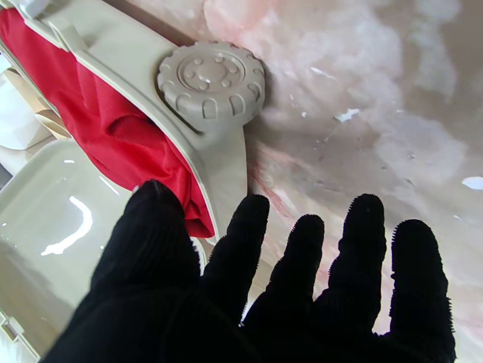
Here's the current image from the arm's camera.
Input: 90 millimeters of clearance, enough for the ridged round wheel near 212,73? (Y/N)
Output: Y
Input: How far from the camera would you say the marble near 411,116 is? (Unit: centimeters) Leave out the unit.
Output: 12.3
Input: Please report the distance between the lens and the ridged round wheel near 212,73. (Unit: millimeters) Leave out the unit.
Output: 145
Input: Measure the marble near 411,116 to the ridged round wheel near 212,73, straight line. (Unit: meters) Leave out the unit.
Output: 0.099
